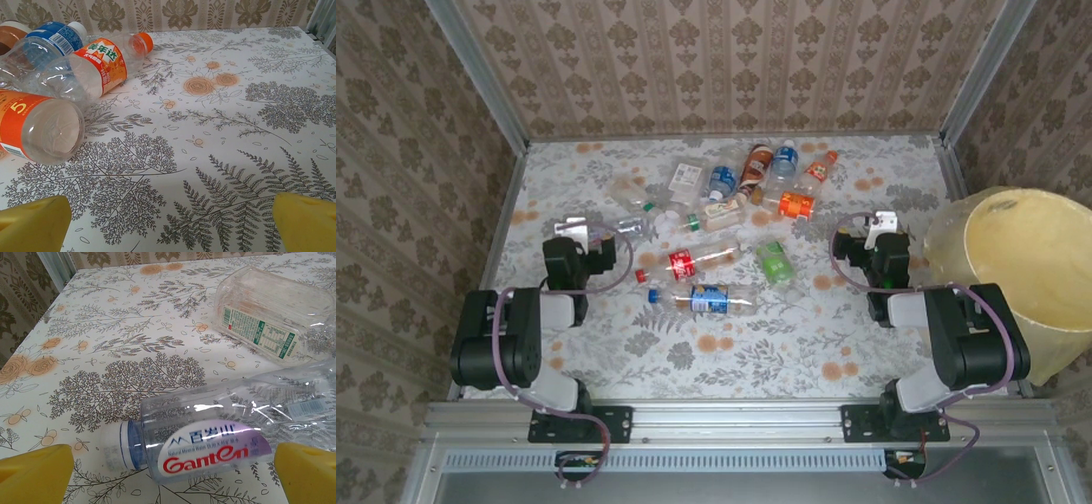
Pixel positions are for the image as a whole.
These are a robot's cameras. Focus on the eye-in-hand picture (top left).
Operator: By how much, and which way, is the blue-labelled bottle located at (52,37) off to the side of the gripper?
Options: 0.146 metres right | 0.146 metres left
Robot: 0.146 metres left
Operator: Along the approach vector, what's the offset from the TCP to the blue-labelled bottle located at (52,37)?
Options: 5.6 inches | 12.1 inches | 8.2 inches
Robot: 8.2 inches
